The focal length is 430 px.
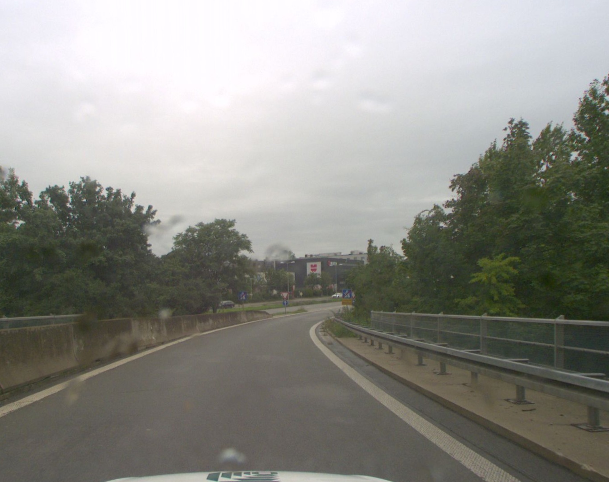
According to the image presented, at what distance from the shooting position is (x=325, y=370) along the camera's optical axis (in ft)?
33.2

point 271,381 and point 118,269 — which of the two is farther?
point 118,269

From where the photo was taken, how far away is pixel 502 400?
652 cm

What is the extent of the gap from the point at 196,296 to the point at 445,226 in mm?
20291

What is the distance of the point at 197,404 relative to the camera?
246 inches

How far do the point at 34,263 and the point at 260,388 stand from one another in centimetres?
1237

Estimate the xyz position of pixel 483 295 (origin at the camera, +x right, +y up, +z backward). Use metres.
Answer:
(5.43, -1.75, -14.48)

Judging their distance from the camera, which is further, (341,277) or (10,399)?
(341,277)

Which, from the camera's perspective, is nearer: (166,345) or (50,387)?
(50,387)

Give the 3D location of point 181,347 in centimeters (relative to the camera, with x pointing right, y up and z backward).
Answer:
(-438, -369, -1456)

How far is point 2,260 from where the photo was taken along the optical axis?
16.2 metres

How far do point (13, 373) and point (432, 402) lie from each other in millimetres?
6991

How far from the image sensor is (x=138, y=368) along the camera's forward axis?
953 centimetres

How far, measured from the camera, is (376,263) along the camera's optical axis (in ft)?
111

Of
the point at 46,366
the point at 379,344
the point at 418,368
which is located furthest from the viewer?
the point at 379,344

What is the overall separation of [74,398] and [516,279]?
44.5 ft

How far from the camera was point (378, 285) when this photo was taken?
2513 centimetres

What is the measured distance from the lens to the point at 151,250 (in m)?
21.1

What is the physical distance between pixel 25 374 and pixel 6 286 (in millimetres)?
11840

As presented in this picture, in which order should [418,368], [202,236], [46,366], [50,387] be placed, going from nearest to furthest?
[50,387]
[46,366]
[418,368]
[202,236]

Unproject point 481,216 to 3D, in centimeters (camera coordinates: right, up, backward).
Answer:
(596, 71, -1657)

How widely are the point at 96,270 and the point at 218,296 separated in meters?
17.2

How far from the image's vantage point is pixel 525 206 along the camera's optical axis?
14.4 meters
